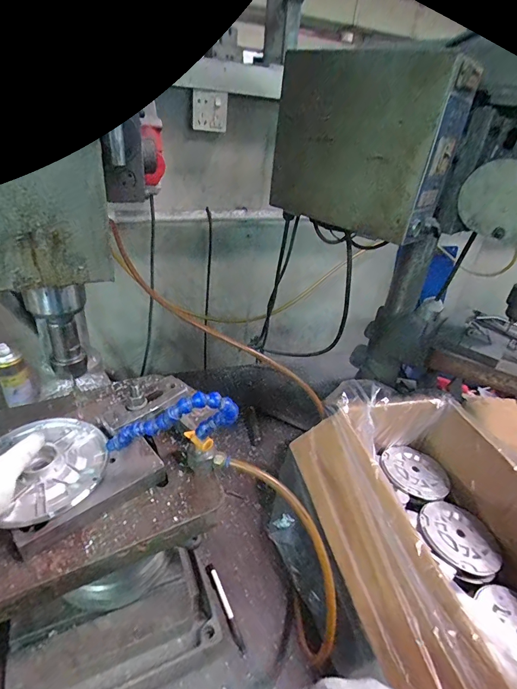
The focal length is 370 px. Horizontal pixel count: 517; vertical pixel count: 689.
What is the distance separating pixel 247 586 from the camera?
639 mm

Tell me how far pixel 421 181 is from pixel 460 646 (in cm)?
61.5

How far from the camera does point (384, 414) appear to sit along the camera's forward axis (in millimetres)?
758

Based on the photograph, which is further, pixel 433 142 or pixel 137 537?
pixel 433 142

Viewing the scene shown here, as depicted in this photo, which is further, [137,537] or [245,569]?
[245,569]

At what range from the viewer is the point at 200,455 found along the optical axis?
44.3 centimetres

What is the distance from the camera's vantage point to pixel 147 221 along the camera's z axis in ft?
3.23

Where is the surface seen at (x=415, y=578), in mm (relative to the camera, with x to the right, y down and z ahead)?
(203, 303, 478)

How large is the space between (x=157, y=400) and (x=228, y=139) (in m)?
0.77

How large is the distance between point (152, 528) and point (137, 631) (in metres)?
0.25

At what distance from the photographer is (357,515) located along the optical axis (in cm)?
57.0

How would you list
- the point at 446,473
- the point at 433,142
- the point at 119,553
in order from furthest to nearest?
the point at 446,473
the point at 433,142
the point at 119,553

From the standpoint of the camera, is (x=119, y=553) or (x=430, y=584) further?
(x=430, y=584)

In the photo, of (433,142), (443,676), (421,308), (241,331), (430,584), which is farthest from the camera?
(241,331)

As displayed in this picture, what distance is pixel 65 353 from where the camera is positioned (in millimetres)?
353

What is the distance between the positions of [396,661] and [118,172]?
1.997 ft

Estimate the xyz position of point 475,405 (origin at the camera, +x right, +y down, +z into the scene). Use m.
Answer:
(0.577, 0.162, 0.984)

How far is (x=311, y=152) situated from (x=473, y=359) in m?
0.51

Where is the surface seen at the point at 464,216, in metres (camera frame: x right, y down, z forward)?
(0.374, -0.233, 0.673)

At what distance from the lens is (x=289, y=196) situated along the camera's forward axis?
0.74m

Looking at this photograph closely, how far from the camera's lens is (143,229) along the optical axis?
1.00m

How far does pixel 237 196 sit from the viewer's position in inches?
41.22

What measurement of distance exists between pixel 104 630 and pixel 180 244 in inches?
34.86
